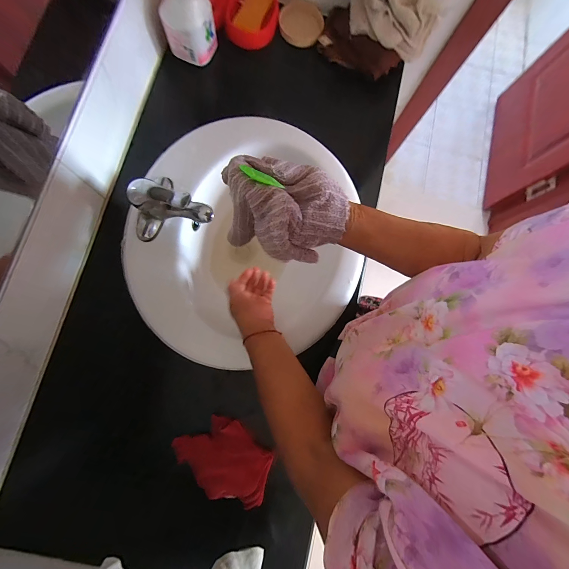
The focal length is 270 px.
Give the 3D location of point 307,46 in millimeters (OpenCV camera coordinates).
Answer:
(52, -537, 618)

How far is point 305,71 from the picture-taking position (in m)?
0.694

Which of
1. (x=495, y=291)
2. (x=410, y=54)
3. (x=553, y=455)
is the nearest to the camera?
(x=553, y=455)

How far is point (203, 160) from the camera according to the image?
553 millimetres

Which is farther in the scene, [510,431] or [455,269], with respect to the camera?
[455,269]

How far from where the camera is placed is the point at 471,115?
1615 mm

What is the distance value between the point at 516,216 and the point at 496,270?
1.439 m

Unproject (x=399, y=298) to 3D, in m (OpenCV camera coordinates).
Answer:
(0.138, 0.016, 0.328)

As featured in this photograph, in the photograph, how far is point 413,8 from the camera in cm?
52.6

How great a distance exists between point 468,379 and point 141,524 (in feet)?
2.014

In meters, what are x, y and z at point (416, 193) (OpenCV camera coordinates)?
(0.730, -0.503, 1.512)

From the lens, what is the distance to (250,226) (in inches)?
14.73

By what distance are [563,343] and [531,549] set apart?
10.7 centimetres

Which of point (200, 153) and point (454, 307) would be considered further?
point (200, 153)

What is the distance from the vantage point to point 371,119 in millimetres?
786

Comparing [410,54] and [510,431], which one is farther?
[410,54]

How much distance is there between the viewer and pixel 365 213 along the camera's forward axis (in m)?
0.354

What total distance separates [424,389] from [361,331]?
0.140 metres

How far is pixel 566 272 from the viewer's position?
189 mm

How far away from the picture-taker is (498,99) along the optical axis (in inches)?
63.01

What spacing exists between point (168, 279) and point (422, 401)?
0.460m

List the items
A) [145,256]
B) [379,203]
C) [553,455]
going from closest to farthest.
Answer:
[553,455]
[145,256]
[379,203]

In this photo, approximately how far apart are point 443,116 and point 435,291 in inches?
73.59
